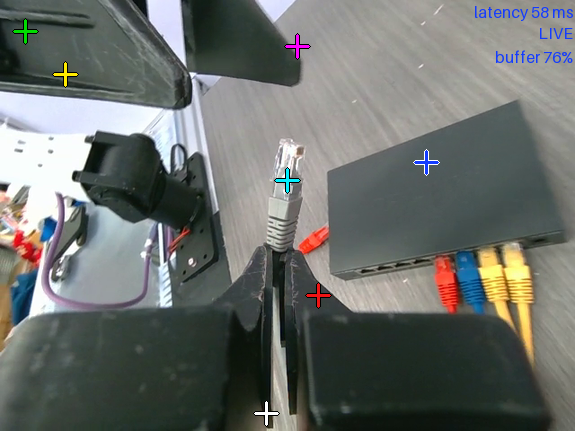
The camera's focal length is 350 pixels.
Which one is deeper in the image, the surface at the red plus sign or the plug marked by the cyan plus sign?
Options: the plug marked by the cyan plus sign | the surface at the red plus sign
the plug marked by the cyan plus sign

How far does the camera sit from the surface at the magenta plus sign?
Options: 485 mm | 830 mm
485 mm

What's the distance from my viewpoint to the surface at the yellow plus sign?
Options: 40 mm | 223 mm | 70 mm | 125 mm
125 mm

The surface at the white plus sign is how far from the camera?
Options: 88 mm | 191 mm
88 mm

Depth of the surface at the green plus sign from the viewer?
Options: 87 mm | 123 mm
123 mm

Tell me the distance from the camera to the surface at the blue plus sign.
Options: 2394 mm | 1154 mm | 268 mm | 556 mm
268 mm

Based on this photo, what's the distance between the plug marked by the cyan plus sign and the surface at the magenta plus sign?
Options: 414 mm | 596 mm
414 mm

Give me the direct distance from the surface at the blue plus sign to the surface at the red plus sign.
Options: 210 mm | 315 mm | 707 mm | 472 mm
210 mm

